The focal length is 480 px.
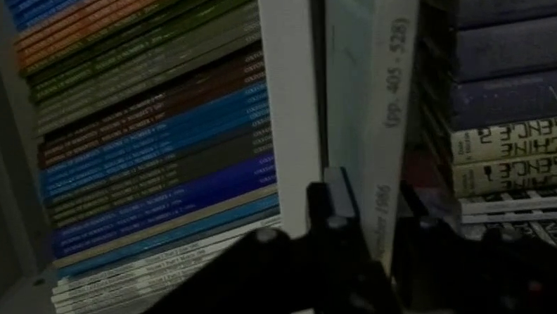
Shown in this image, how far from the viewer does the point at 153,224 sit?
1.369ft

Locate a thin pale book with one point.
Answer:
(378, 32)

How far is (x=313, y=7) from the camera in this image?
0.756 ft

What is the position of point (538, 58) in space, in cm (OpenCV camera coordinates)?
(19.1, -7.3, 35.8)

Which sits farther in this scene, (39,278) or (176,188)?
(39,278)

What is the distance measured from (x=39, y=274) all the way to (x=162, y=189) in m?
0.342

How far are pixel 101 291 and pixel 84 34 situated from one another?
0.231 metres

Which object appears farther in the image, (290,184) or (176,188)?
(176,188)

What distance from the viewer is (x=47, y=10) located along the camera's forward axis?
380mm

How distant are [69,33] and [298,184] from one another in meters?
0.246

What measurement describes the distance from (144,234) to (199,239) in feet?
0.163

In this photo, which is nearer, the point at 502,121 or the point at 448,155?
the point at 502,121

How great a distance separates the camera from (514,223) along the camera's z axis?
0.399m

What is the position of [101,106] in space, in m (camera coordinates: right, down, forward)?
(-0.148, -0.042, 0.396)

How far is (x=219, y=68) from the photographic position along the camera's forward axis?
377mm

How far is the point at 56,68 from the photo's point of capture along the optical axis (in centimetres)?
39.9

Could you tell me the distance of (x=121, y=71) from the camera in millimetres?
390

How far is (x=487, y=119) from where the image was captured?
0.381m
